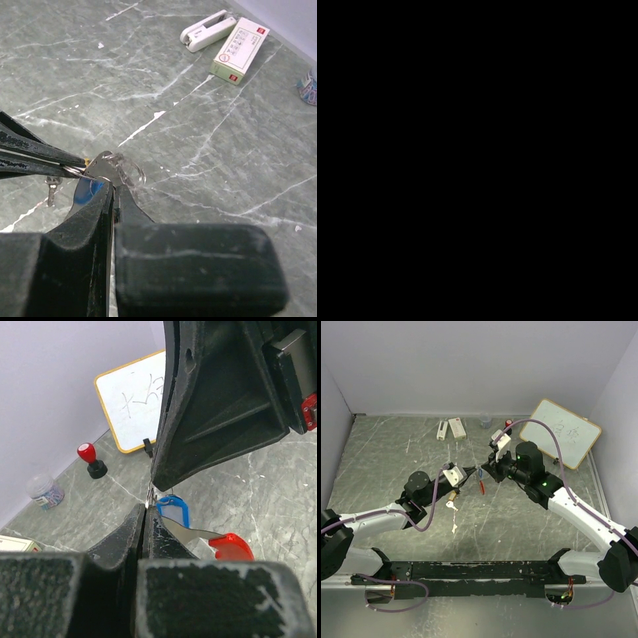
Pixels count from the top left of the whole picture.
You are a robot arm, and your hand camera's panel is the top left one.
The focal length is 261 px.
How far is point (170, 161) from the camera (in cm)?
39.9
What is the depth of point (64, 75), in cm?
45.8
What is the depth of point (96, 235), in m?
0.076
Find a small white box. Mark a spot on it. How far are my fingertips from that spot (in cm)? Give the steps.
Where the fingertips would meet: at (121, 186), depth ≈ 14.9 cm
Small white box: at (238, 51), depth ≈ 43.1 cm
Ahead = object depth - fingertip depth = 43.1 - 14.9 = 28.2 cm
Right of the fingertips ≈ 19.1 cm
Down from the fingertips ≈ -19.2 cm
Total distance = sqrt(ahead^2 + right^2 + down^2) = sqrt(28.2^2 + 19.1^2 + (-19.2)^2) = 39.1 cm
